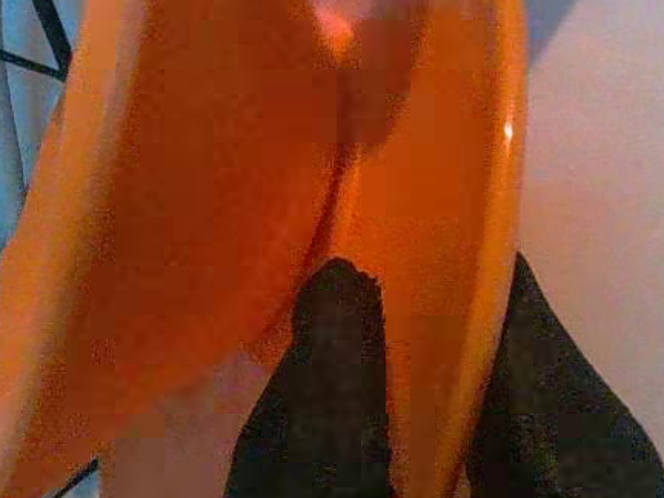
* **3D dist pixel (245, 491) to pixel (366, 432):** 13mm
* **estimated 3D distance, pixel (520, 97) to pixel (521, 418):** 33mm
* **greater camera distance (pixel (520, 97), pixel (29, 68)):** Pixel (29, 68)
